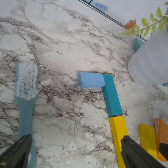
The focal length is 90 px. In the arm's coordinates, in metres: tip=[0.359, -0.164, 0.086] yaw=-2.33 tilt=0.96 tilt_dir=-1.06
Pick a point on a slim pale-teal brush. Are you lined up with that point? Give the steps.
Slim pale-teal brush: at (26, 81)
Where the gripper would land if lowered straight down: (57, 136)
Offset right in the picture: about -0.062 m
Offset up in the picture: about 0.077 m
Picture right, in the arm's axes = (cos(yaw), sin(yaw)) = (cos(-2.33), sin(-2.33)) = (-0.688, -0.725)
Picture up, in the arm's axes = (-sin(yaw), cos(yaw)) = (0.725, -0.688)
Move = offset right * picture right + offset up * picture up = -0.062 * (-0.688, -0.725) + 0.077 * (0.725, -0.688) = (0.098, -0.008) m
Target = tip + move = (0.359, -0.164) + (0.098, -0.008) = (0.457, -0.172) m
Length of the move = sqrt(0.098^2 + (-0.008)^2) = 0.098 m
Lined up (within 0.02 m)? 0.098 >= 0.02, so no
